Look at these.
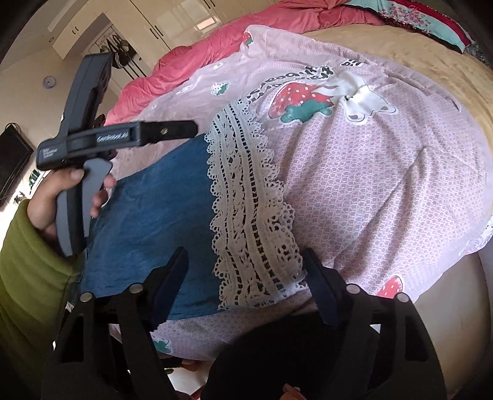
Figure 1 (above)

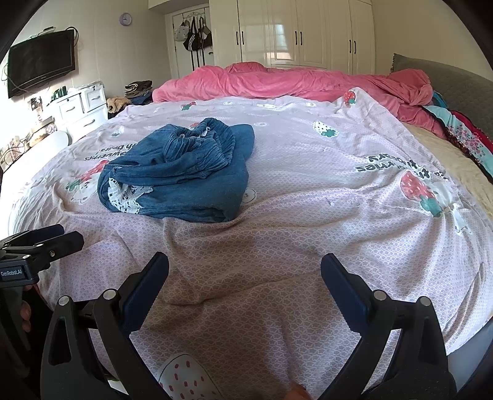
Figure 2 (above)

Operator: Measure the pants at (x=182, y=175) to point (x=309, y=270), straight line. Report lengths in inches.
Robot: 6.4 in
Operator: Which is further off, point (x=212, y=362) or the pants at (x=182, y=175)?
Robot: the pants at (x=182, y=175)
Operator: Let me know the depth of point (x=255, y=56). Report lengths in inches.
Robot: 80.2 in
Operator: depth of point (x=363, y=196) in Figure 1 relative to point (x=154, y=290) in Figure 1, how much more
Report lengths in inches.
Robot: 1.6 in
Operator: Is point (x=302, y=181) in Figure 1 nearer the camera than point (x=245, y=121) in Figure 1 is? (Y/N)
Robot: Y
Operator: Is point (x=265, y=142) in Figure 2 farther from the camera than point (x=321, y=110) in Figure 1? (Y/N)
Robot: Y
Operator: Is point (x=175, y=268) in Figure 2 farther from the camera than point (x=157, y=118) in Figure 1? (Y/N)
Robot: N
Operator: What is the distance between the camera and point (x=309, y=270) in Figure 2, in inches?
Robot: 4.8 in
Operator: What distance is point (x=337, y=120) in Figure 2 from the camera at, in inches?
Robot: 16.3 in
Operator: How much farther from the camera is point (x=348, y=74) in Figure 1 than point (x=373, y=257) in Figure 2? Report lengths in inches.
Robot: 2.9 in
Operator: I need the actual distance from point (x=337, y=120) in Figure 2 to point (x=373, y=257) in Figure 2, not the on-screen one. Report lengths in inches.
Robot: 16.2 in
